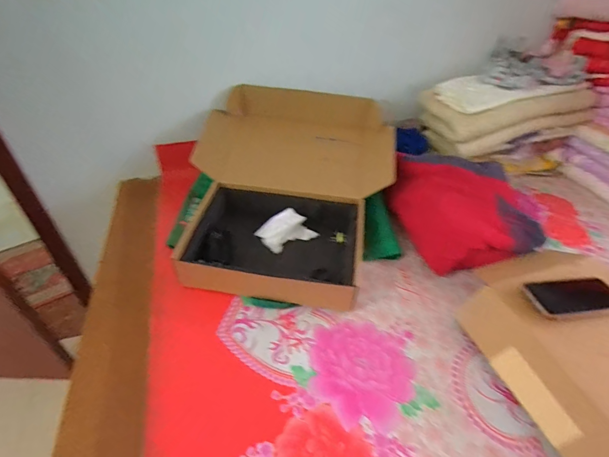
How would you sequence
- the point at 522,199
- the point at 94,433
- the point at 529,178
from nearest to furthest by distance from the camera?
the point at 94,433 → the point at 522,199 → the point at 529,178

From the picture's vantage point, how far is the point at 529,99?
881 millimetres

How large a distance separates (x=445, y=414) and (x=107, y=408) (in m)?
0.517

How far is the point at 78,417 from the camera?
521mm

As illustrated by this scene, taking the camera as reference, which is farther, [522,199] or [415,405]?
[522,199]

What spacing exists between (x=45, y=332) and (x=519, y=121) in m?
1.696

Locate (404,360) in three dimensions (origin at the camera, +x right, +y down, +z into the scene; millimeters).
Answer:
(172, 228, 616)

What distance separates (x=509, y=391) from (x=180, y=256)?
0.602 m

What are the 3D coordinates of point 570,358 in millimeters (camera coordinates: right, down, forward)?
(395, 193, 530)

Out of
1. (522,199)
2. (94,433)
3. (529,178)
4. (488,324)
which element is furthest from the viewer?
(529,178)

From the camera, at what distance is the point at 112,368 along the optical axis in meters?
0.579

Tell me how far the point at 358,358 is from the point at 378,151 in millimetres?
468

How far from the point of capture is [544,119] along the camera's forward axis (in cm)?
92.5

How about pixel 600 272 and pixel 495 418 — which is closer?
pixel 495 418

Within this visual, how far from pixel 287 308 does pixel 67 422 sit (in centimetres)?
37.9

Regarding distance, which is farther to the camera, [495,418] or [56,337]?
[56,337]

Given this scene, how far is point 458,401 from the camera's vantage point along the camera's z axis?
566mm

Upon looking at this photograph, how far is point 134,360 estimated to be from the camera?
593 mm

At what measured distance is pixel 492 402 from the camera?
0.564m

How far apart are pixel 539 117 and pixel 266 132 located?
2.310 ft

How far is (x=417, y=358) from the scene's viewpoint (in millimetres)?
616

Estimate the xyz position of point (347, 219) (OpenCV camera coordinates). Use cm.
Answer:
(9.5, -2.1, 78.9)

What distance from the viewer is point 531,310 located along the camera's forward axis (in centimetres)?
58.5
